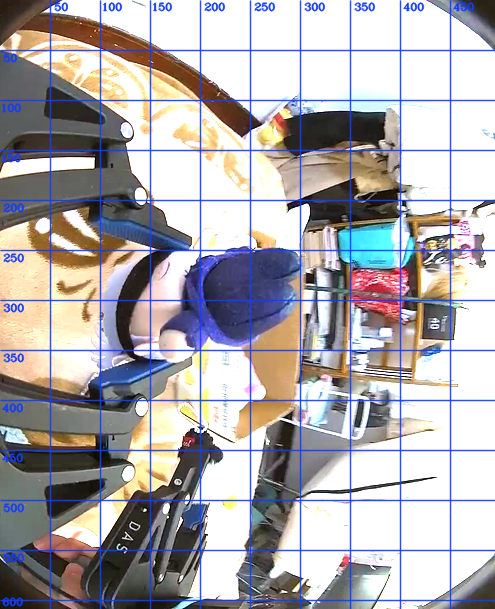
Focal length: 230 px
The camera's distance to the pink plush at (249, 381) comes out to 27.9 centimetres.
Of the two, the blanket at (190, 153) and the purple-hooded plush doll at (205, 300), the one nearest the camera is the purple-hooded plush doll.
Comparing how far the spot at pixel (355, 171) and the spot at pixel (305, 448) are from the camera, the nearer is the spot at pixel (355, 171).
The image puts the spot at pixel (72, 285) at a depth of 20.2 centimetres.
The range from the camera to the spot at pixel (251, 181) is 43.1 centimetres.
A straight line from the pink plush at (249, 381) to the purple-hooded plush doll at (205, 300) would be 22.5 centimetres long.
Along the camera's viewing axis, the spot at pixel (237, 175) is 39.5 centimetres out.
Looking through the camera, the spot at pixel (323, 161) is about 87.0 centimetres away.
